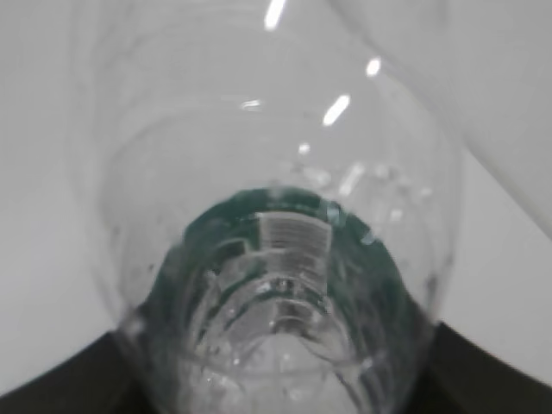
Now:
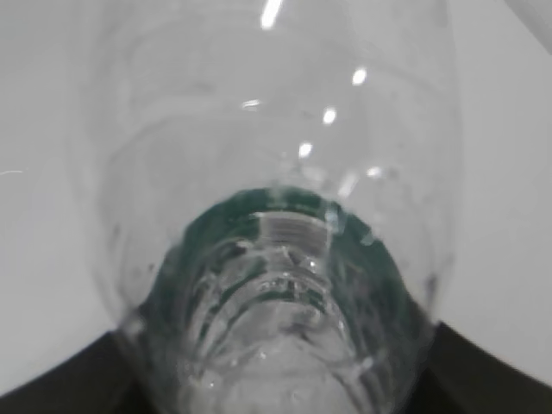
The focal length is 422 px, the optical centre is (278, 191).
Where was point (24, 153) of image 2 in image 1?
out of view
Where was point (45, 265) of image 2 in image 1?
out of view
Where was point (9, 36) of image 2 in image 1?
out of view
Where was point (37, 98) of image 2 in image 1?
out of view
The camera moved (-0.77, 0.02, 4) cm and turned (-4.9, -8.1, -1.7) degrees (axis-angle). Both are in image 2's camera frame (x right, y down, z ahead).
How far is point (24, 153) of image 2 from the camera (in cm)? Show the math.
Match in image 1: out of view, so can't triangulate
Depth ≈ 22.3 cm
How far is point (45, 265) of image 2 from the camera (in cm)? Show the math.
Match in image 1: out of view, so can't triangulate
Depth ≈ 21.1 cm
